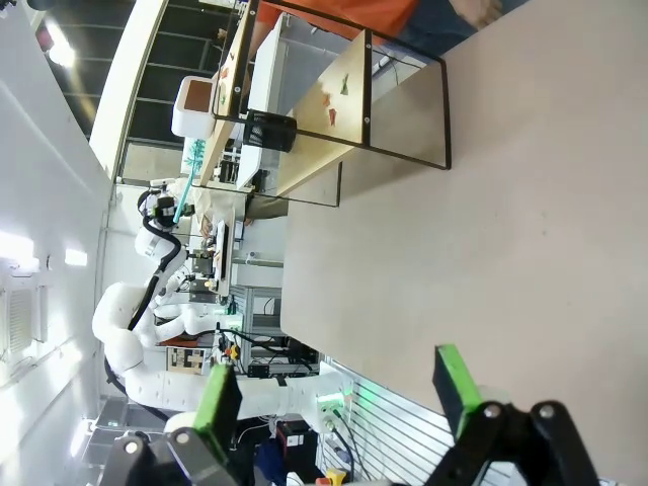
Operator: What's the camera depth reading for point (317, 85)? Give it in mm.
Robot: 653 millimetres
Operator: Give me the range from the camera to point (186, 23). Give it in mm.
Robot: 4486 millimetres
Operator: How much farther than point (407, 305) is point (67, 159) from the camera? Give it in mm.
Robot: 2261 millimetres
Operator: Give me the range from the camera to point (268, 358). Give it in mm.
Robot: 2604 millimetres
